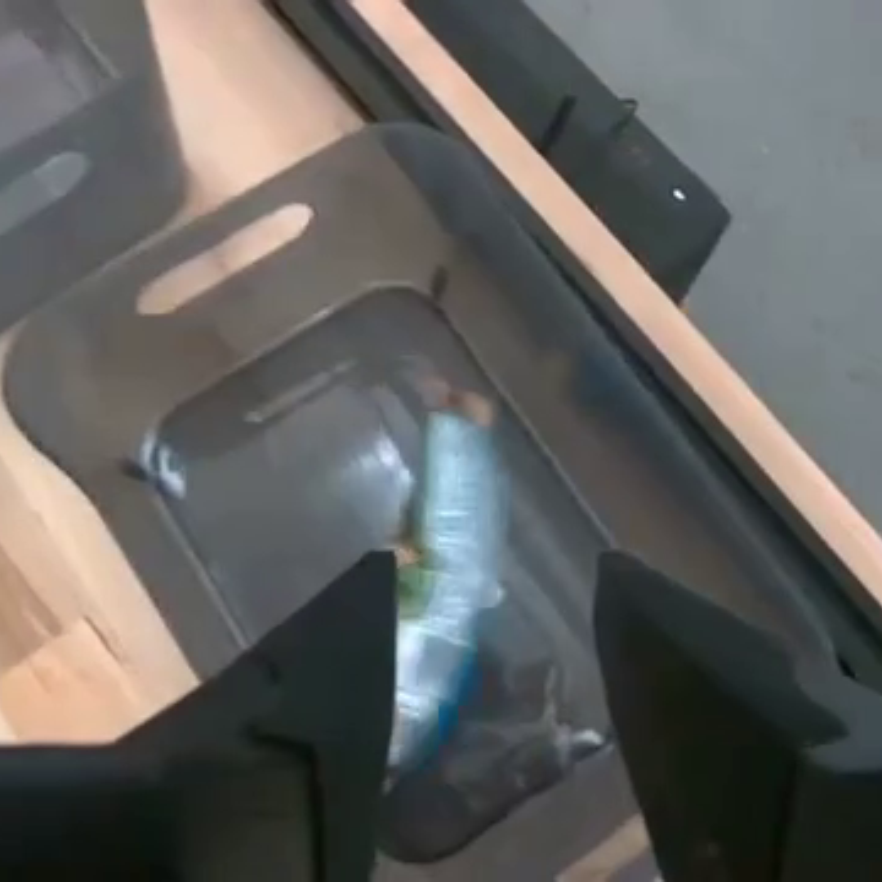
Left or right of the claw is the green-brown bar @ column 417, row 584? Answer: left
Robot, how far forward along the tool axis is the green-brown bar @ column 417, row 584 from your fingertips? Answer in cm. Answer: 11
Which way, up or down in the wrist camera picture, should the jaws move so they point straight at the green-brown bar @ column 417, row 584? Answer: down
